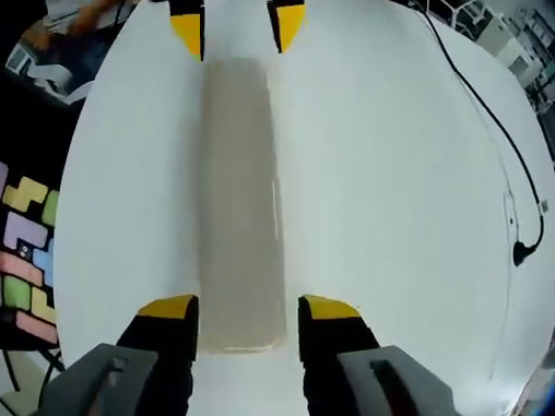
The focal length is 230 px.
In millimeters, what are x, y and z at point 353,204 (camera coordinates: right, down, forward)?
(63, -2, 185)

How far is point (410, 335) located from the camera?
6.49 inches

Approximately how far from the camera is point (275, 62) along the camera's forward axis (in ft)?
0.70

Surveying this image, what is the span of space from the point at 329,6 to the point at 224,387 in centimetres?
50.4

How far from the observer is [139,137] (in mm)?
178

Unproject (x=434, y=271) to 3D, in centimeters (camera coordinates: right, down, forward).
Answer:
(15.3, 6.3, 18.0)

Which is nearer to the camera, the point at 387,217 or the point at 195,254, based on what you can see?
the point at 195,254

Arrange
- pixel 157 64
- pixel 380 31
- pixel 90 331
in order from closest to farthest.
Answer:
pixel 90 331 < pixel 157 64 < pixel 380 31

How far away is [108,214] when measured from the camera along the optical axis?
15.9 cm

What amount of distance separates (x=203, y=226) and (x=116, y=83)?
205 millimetres

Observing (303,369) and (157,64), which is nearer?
(303,369)

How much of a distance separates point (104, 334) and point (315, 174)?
0.23 meters

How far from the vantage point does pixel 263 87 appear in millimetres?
202

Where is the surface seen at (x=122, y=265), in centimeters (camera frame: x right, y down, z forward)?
(-12.3, 5.0, 15.3)

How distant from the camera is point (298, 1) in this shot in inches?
4.33

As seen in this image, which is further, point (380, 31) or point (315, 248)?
point (380, 31)

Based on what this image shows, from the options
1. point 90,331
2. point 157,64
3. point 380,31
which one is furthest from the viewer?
point 380,31

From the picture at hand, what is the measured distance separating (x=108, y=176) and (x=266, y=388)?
0.752 ft

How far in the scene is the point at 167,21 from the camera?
22.1 cm

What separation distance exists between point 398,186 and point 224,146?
6.32 inches

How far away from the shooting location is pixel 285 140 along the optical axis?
19.1 cm

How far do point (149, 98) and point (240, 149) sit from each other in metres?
0.12

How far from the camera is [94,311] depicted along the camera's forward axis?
139mm
